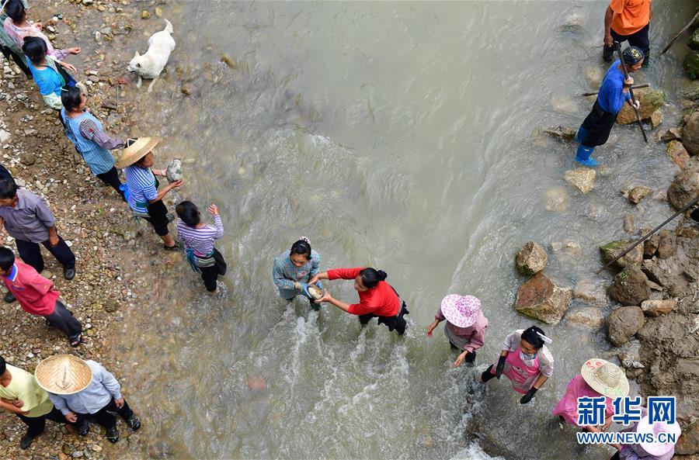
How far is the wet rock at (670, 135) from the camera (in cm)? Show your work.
Endpoints: (659, 137), (682, 134)
True size ≈ 35.9 cm
Apparent size = √((682 − 659)² + (137 − 134)²) = 23 px
Focal length ≈ 500 px
Distance = focal length × true size / apparent size = 500 × 35.9 / 23 = 780.4 cm
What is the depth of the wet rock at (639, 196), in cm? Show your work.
Endpoints: (629, 201), (647, 187)
True size ≈ 34.4 cm
Apparent size = √((647 − 629)² + (201 − 187)²) = 23 px
Distance = focal length × true size / apparent size = 500 × 34.4 / 23 = 747.8 cm
